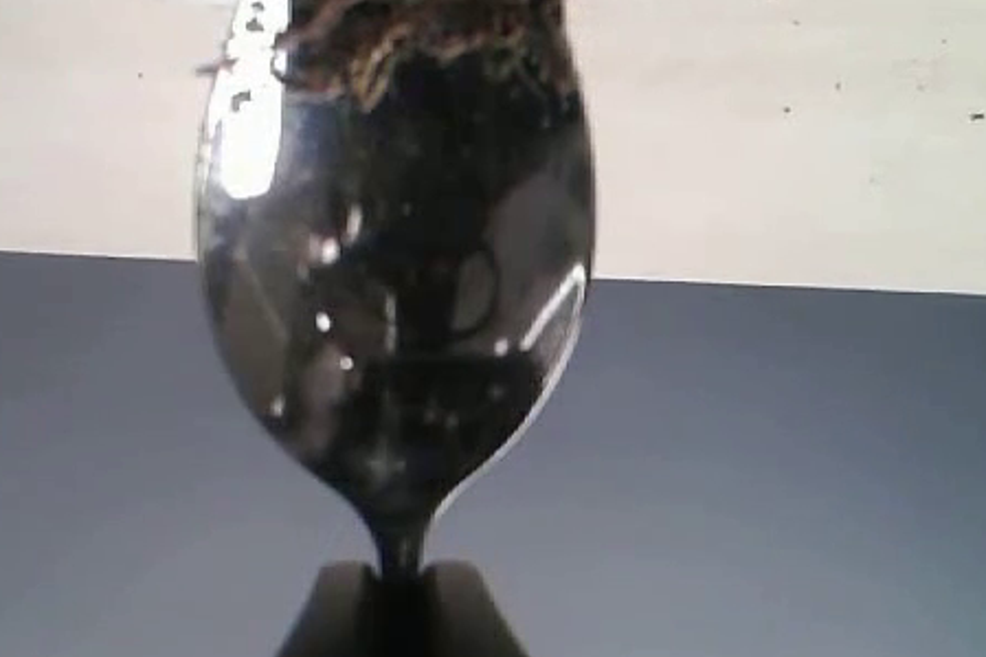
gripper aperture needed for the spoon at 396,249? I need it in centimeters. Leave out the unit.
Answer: 4.0
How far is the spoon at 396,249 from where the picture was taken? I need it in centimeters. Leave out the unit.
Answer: 10.3
